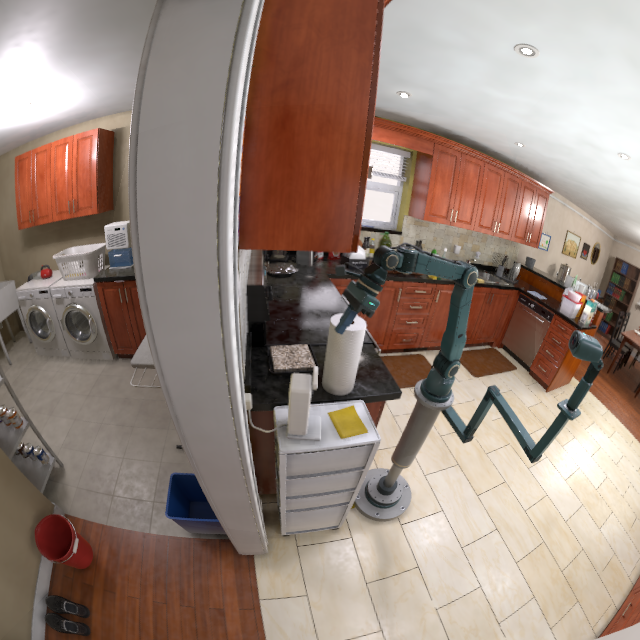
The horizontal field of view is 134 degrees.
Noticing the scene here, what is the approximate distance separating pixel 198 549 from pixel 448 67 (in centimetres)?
294.2

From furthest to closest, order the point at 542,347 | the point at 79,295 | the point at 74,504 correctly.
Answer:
the point at 542,347, the point at 79,295, the point at 74,504

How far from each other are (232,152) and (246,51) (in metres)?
0.17

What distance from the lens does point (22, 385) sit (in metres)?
1.56

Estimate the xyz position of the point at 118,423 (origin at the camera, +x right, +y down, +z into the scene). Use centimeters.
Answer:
(-156.6, 80.5, 162.6)

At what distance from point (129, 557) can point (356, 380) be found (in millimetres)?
1593

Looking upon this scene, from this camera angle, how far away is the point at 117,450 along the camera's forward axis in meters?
1.42

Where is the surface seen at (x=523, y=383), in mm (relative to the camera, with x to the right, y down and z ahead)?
(2406, 751, 2566)

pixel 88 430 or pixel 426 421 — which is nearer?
pixel 426 421

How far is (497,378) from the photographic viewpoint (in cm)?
264.0

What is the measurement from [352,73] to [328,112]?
5.45 inches

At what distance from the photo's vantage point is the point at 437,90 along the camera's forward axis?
1.28 metres

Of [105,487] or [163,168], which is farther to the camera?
[105,487]

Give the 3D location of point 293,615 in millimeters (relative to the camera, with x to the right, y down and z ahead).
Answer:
(-127, 1415, 758)

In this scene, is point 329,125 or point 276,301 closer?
point 329,125

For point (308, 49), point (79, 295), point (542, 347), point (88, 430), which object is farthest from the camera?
point (542, 347)

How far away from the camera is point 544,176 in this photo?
7.996 feet

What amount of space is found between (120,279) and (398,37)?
255.0 centimetres

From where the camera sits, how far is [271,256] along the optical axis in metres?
2.50

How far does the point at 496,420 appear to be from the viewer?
2058 mm

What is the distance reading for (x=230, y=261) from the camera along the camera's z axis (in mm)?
391

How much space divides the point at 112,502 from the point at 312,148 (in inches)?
80.81

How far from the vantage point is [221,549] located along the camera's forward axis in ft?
3.40
